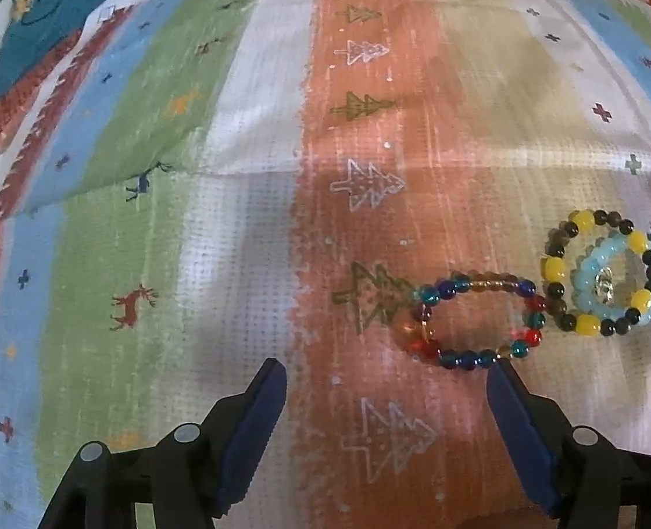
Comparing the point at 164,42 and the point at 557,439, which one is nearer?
the point at 557,439

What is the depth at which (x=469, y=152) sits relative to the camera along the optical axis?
7.83 inches

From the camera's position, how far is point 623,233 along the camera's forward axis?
155 mm

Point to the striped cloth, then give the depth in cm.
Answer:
(240,218), 19.6 cm

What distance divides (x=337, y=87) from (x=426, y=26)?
119 millimetres

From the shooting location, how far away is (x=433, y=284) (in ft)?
0.57

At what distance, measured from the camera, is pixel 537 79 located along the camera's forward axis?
0.22 m

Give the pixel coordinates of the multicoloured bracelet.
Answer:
[476,320]

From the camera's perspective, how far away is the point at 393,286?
174mm

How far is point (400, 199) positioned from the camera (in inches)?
7.63

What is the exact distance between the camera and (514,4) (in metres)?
0.28

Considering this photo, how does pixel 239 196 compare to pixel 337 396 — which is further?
pixel 239 196

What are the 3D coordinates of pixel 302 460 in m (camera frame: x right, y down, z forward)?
(-0.013, 0.085, 0.141)

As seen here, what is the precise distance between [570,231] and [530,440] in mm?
149

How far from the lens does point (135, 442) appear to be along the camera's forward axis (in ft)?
0.50

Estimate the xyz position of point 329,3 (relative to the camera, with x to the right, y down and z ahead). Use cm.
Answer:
(-0.8, -25.7, 28.5)

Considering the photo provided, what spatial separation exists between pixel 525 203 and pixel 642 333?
0.11 metres

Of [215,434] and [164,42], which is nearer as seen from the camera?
[215,434]

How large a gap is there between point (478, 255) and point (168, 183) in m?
0.19
